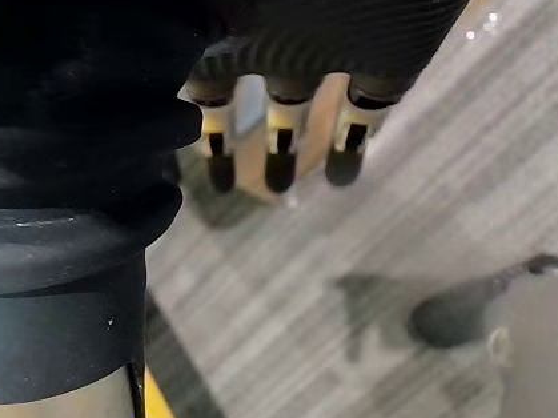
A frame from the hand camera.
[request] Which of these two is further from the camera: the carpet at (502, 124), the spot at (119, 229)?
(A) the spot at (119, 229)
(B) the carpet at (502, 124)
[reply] B
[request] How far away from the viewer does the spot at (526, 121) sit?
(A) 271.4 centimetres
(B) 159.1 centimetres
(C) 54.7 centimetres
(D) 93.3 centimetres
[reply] C
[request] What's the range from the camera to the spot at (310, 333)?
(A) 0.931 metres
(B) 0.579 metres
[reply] B
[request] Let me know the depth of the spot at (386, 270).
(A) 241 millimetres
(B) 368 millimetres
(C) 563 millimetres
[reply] C
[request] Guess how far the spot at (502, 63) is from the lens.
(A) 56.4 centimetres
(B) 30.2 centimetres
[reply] A
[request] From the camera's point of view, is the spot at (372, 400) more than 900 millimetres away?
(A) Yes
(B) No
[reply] B
